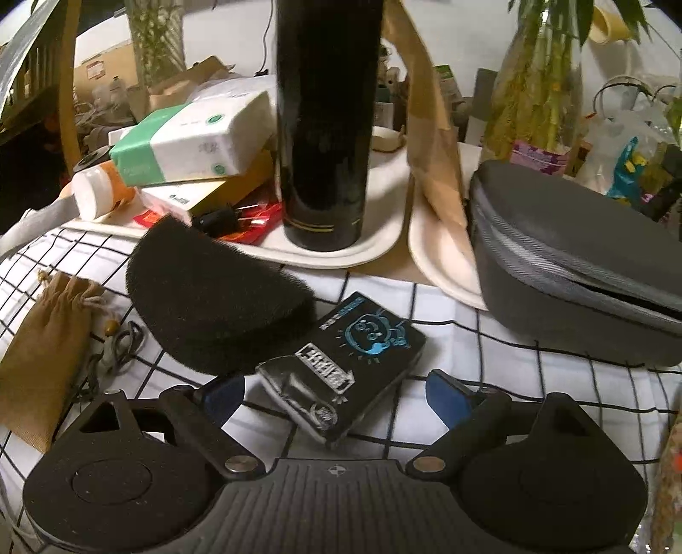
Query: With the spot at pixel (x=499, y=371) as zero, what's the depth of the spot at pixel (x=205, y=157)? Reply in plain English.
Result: Compared with the spot at pixel (x=499, y=371), the spot at pixel (x=205, y=157) is farther from the lens by 5.1 centimetres.
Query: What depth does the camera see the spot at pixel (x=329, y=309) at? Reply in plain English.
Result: From the lens, the spot at pixel (x=329, y=309) is about 20.1 centimetres away.
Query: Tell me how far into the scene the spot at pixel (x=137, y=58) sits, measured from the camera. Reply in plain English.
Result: The spot at pixel (x=137, y=58) lies at roughly 28.2 centimetres from the camera.
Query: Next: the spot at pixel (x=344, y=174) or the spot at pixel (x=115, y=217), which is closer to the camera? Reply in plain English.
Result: Between the spot at pixel (x=344, y=174) and the spot at pixel (x=115, y=217), the one more in the foreground is the spot at pixel (x=344, y=174).
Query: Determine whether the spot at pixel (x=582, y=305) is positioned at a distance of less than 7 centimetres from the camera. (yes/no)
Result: No.
